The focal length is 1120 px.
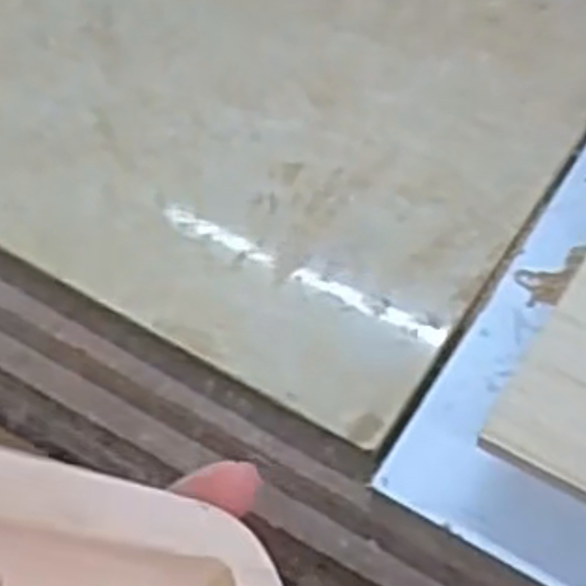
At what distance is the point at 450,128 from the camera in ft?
1.708

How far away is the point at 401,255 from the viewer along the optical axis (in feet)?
1.576

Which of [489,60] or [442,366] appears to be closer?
[442,366]

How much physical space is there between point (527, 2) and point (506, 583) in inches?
11.66

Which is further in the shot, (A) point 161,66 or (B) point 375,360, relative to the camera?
(A) point 161,66

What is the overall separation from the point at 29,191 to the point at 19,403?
9.5 centimetres

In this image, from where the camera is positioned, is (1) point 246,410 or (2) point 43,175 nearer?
(1) point 246,410

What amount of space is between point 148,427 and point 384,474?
0.330ft

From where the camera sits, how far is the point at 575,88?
536mm

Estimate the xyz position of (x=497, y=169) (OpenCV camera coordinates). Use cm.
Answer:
(9.2, -5.6, 50.6)

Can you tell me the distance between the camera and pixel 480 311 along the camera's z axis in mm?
469

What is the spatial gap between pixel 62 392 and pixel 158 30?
0.197 m

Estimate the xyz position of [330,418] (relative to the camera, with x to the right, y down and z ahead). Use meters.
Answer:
(0.014, 0.048, 0.438)

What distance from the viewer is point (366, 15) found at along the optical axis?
1.845 ft

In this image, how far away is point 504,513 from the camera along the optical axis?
1.385ft

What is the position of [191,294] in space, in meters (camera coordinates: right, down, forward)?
(-0.043, 0.001, 0.476)

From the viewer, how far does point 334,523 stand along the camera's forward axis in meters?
0.433

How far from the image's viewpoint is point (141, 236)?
49.2cm

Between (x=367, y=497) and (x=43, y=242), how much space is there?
7.07 inches

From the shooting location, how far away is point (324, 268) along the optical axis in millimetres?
478

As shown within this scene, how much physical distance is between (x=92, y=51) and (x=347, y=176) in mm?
152
